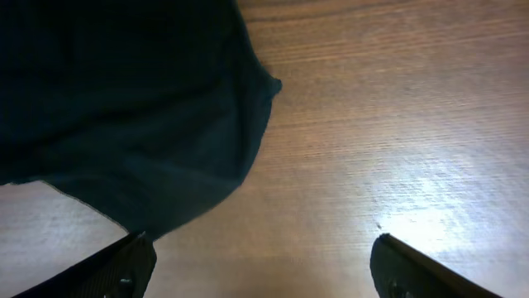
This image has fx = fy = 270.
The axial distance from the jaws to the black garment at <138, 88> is 5.0 inches.
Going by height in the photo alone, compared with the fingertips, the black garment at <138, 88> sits higher.
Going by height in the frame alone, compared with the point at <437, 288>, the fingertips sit higher.
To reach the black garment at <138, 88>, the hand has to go left.
